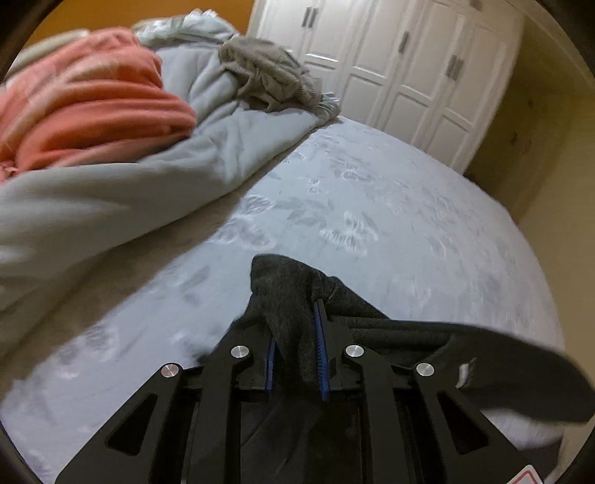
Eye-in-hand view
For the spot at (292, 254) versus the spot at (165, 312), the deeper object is the spot at (292, 254).
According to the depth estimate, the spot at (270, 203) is 18 in from the camera.
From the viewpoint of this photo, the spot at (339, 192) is 21 in away.
